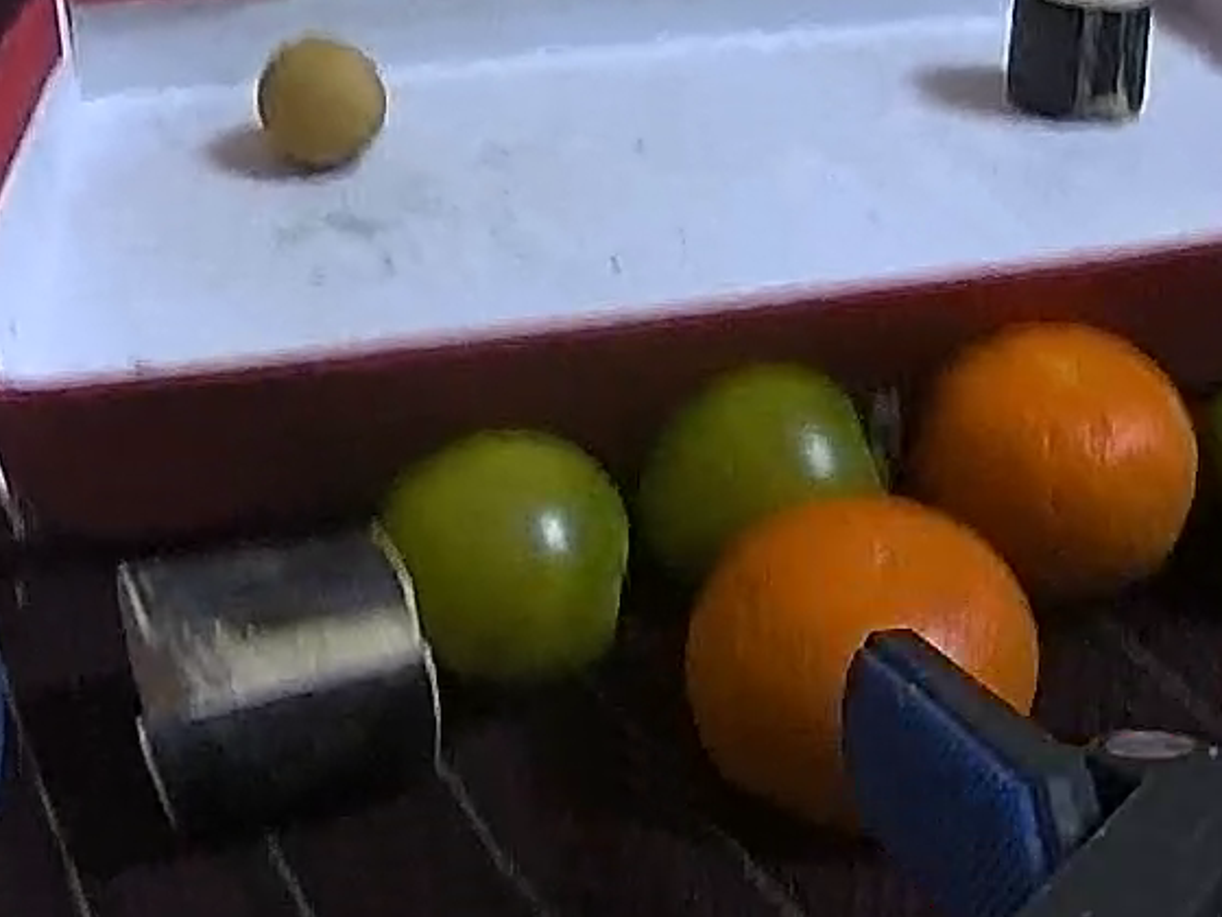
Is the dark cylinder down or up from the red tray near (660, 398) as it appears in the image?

Down.

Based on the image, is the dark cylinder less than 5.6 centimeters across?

Yes.

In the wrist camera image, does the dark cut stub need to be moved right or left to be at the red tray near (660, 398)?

Left.

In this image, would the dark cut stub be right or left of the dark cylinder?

Right.

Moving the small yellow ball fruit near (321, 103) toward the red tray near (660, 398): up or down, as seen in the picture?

Down.

